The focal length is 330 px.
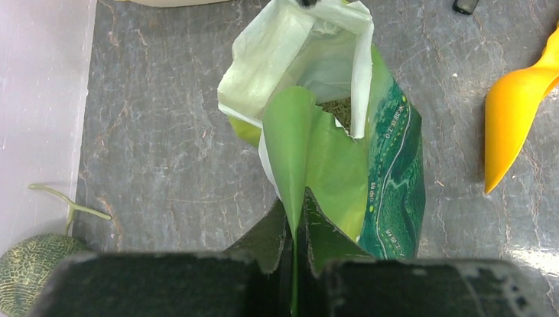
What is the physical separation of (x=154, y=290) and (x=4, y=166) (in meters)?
0.622

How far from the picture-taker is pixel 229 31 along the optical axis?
0.461m

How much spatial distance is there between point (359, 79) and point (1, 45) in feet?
1.860

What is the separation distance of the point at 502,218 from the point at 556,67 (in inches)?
5.73

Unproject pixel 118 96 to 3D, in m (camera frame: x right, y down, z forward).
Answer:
(-0.263, -0.103, 0.555)

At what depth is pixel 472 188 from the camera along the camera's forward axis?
1.059ft

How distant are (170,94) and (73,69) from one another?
0.692ft

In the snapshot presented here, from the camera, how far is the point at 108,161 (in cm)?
55.9

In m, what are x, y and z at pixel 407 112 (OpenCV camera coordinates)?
(0.098, -0.035, 0.245)

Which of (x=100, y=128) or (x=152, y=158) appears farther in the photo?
(x=100, y=128)

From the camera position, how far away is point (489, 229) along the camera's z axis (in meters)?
0.315

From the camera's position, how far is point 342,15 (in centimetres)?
16.7

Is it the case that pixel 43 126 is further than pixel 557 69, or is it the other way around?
pixel 43 126

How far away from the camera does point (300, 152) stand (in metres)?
0.108

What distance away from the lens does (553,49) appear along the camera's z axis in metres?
0.268

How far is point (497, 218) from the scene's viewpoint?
0.312 m

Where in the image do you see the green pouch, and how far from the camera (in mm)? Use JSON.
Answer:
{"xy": [391, 167], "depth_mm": 244}

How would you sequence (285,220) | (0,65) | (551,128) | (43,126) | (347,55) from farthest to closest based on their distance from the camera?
1. (43,126)
2. (0,65)
3. (551,128)
4. (347,55)
5. (285,220)
